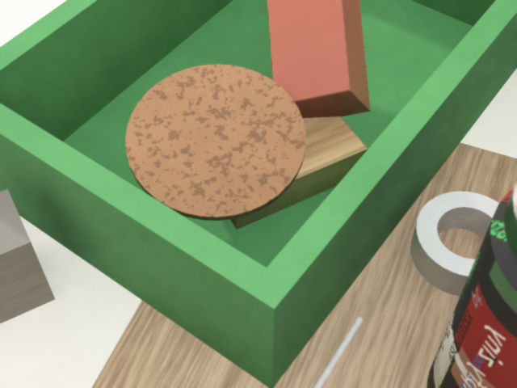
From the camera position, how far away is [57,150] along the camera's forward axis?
0.34 metres

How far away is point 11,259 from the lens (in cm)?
33.7

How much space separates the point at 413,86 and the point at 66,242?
229 mm

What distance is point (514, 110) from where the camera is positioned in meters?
0.46

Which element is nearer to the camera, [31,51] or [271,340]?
[271,340]

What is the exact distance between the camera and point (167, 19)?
465 millimetres

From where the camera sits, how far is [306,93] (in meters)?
0.39

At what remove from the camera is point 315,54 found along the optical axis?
38.7cm

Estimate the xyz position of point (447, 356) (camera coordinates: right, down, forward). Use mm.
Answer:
(76, 65, 300)

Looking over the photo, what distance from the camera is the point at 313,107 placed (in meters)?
0.40

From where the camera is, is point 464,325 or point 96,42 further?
point 96,42

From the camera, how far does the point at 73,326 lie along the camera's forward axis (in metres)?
0.36

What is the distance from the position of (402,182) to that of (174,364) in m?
0.14

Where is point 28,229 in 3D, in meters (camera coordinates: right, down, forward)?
(-0.124, 0.019, 0.402)

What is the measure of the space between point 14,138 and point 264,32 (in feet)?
0.69

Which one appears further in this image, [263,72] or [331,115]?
[263,72]

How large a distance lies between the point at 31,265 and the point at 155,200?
0.243ft
